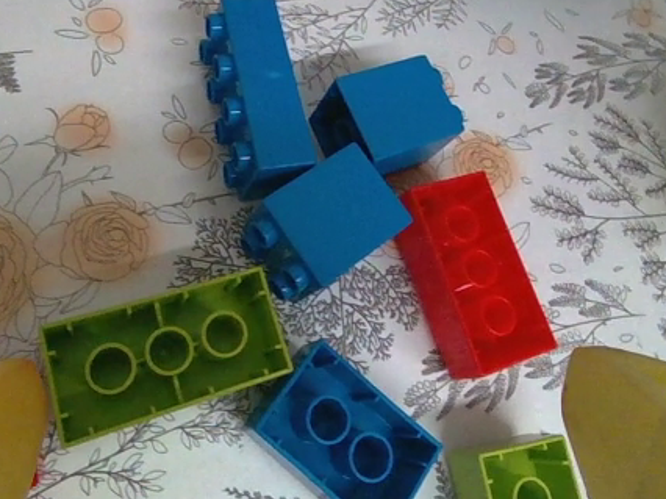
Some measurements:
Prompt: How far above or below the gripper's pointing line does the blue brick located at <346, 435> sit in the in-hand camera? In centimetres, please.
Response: down 7.8 cm

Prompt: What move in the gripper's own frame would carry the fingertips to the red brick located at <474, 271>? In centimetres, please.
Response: right 5.9 cm / down 5.1 cm / forward 9.9 cm

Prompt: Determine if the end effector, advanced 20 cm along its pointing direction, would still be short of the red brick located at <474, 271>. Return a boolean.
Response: false

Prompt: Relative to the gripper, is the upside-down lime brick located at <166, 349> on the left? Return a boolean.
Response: true

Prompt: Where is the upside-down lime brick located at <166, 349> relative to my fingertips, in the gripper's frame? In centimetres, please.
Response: left 3.8 cm / down 5.2 cm / forward 6.3 cm

